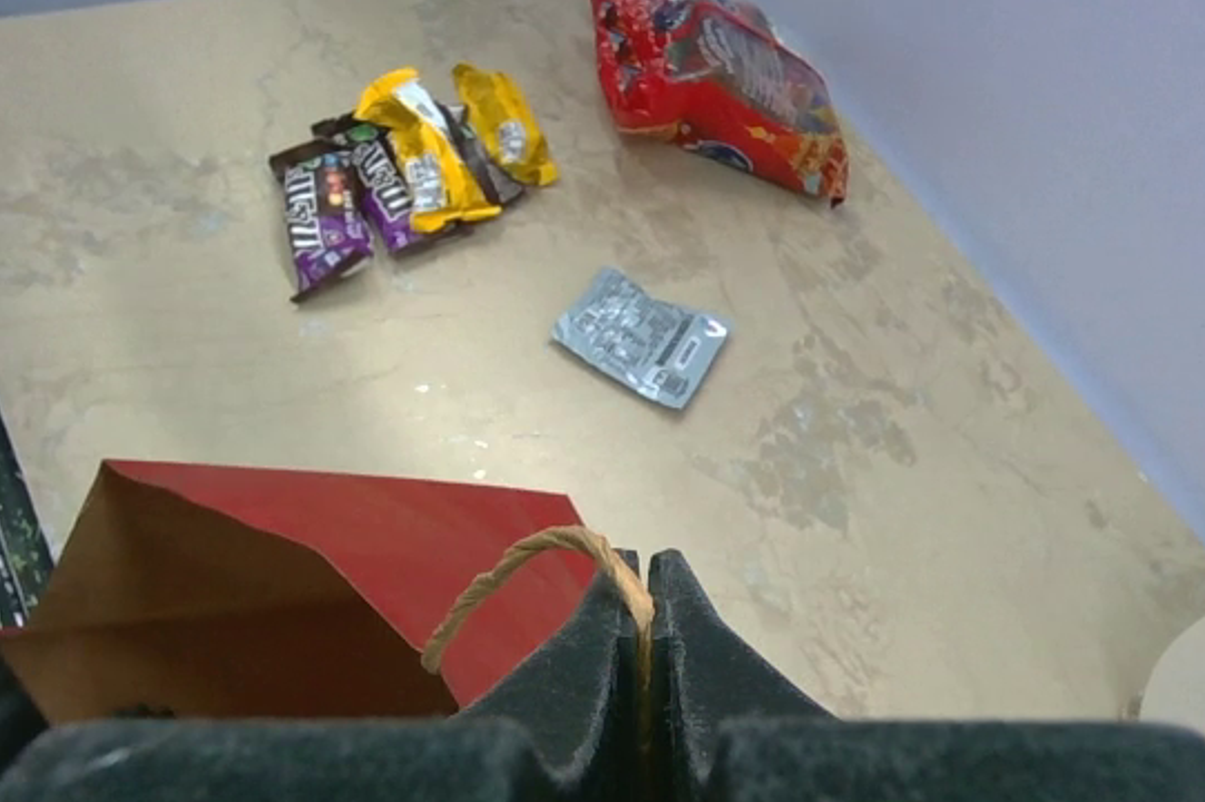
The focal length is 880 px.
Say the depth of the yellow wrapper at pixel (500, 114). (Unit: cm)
66 centimetres.
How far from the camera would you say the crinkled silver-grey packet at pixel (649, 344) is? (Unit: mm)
619 millimetres.
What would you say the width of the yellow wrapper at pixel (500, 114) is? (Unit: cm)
4 centimetres.
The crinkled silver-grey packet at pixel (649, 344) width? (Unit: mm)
102 millimetres.
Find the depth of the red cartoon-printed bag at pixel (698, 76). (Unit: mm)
636 millimetres.
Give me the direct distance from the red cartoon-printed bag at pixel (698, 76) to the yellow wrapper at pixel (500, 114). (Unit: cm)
15 centimetres.
